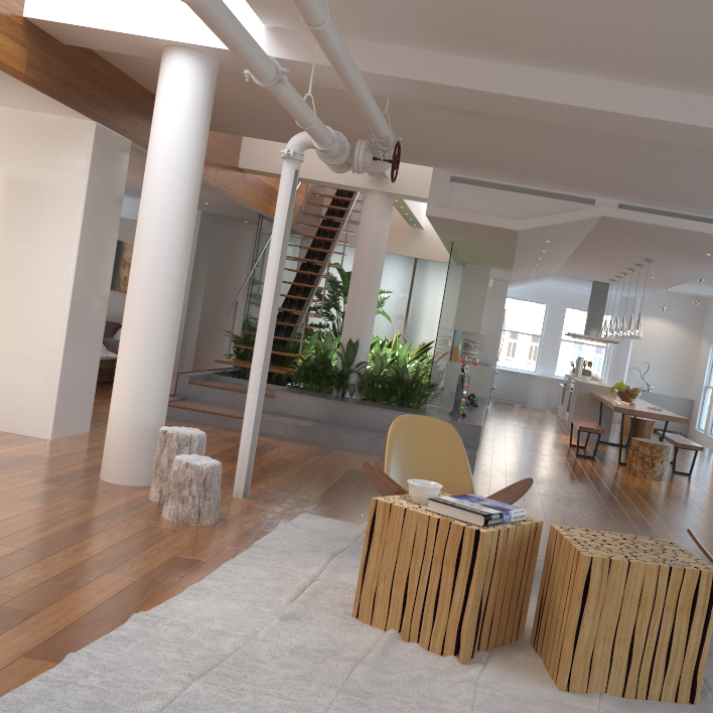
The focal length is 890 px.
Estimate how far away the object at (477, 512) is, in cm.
364.1
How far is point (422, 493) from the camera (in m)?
3.689
